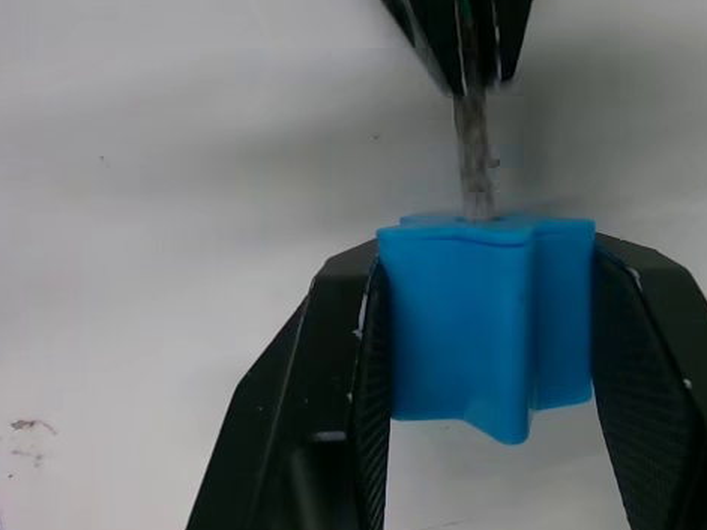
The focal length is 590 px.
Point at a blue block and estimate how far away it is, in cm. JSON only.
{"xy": [482, 323], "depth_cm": 7.9}
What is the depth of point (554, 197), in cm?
10.8
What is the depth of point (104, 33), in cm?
10.7
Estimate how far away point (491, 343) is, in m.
0.079
